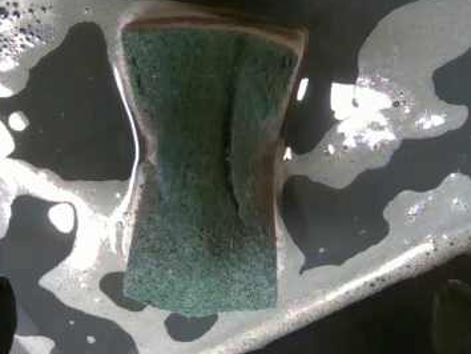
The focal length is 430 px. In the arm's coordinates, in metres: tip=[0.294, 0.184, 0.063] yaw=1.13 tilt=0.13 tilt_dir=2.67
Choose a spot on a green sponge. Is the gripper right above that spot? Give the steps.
Green sponge: at (206, 153)
Spot straight below the gripper: (221, 222)
Error right in the picture ≈ -0.004 m
Error up in the picture ≈ 0.021 m
Picture right, in the arm's axes = (cos(yaw), sin(yaw)) = (cos(1.13), sin(1.13)) = (0.427, 0.904)
Picture up, in the arm's axes = (-sin(yaw), cos(yaw)) = (-0.904, 0.427)
Move = error right × picture right + error up × picture up = -0.004 × (0.427, 0.904) + 0.021 × (-0.904, 0.427) = (-0.021, 0.005) m
New position = tip + move = (0.294, 0.184) + (-0.021, 0.005) = (0.273, 0.189) m
Distance to move = √((-0.021)² + 0.005²) = 0.022 m
Lined up (within 0.02 m)? 0.022 ≥ 0.02, so no
